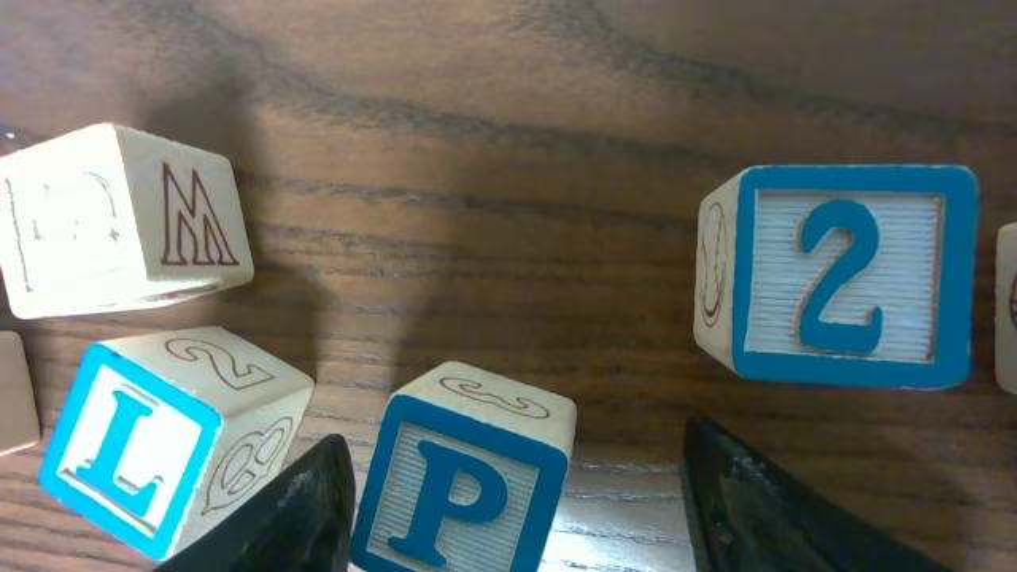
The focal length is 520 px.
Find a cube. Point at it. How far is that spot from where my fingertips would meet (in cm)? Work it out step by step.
Where the fingertips would meet: pixel (502, 473), depth ≈ 9.5 cm
Cube: pixel (835, 248), depth ≈ 6.9 cm
Ahead = object depth − fingertip depth = 6.9 − 9.5 = -2.6 cm
Right of the fingertips ≈ 4.5 cm
Down from the fingertips ≈ -4.0 cm
Total distance = √(ahead² + right² + down²) = √((-2.6)² + 4.5² + (-4.0)²) = 6.6 cm
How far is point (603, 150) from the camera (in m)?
0.105
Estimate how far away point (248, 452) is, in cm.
9.9
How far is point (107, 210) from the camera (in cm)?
9.0
